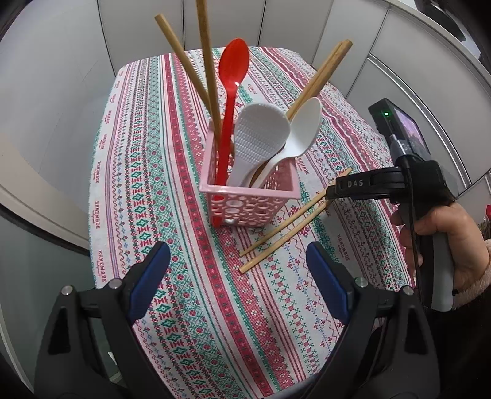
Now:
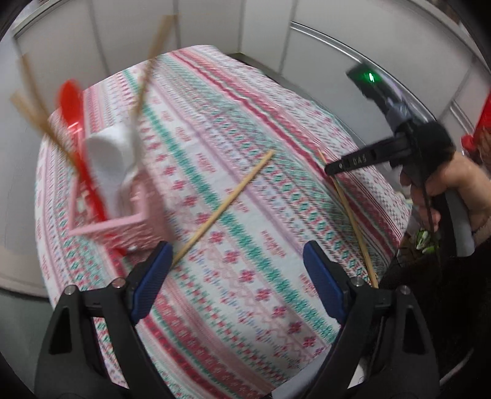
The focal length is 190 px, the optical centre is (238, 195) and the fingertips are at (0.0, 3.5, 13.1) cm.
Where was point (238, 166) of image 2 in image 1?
[327, 175]
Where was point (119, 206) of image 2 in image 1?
[248, 177]
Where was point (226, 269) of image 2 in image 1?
[305, 260]
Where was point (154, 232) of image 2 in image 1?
[267, 210]
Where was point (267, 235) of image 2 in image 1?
[340, 239]
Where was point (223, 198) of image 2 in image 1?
[312, 198]
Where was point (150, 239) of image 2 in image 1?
[256, 217]
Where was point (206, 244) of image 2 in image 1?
[293, 234]
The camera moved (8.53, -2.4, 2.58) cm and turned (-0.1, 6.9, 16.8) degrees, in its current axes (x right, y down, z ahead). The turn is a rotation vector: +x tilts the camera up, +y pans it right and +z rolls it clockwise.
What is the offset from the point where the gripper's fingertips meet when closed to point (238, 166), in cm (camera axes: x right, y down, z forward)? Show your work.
Match in image 1: (327, 175)
Lens distortion: too large to triangulate
Depth by eye ≈ 24.6 cm
Right of the camera = (x - centre x) × depth / focal length = (238 - 238) × 24.6 / 190 = 0.0 cm
Down from the camera = (y - centre y) × depth / focal length = (166 - 195) × 24.6 / 190 = -3.8 cm
From the fingertips = (right, down, depth) - fingertips = (0.0, -3.8, 24.6) - (0.0, 3.5, 13.1) = (0.0, -7.3, 11.5) cm
If I closed now, would that point be between the fingertips? no
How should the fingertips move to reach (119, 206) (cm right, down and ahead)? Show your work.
Match in image 1: (248, 177)
Lens distortion: too large to triangulate
Depth by eye ≈ 13.8 cm
Right of the camera ≈ -10.0 cm
Down from the camera ≈ 0.9 cm
From the fingertips = (right, down, depth) - fingertips = (-10.0, 0.9, 13.8) - (0.0, 3.5, 13.1) = (-10.0, -2.6, 0.7) cm
If I closed now, would that point be between the fingertips? no
